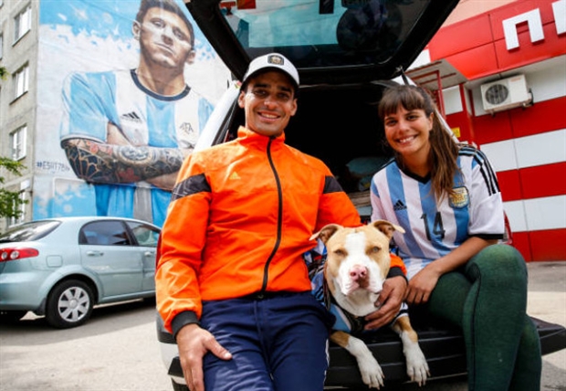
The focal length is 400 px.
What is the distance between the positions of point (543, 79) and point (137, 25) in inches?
698

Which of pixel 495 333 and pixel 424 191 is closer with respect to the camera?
pixel 495 333

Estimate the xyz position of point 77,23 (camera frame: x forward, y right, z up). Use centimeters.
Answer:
(1670, -870, 727)

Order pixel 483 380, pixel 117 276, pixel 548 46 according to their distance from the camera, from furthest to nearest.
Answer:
pixel 548 46
pixel 117 276
pixel 483 380

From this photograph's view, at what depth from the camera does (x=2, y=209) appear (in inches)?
403

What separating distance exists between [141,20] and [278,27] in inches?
783

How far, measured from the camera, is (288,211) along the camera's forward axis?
1.80m

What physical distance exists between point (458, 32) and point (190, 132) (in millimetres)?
14554

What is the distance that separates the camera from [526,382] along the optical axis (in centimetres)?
165

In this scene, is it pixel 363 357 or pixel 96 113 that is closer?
pixel 363 357

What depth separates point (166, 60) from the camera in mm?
20219

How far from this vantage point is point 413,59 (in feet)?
9.10

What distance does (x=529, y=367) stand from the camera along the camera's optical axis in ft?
5.43

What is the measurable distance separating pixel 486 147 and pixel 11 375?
359 inches

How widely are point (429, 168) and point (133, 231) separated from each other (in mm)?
5521

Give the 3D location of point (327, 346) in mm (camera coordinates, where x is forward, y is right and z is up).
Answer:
(1677, 188, -641)

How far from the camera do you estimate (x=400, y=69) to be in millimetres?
2844

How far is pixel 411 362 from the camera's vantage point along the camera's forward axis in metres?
1.68

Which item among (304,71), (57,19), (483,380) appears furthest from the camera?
(57,19)

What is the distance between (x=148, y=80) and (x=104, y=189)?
20.1ft

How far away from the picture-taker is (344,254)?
1.78m

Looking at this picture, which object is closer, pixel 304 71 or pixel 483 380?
pixel 483 380

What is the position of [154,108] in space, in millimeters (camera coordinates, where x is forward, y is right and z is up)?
(19188, -6225, 4232)
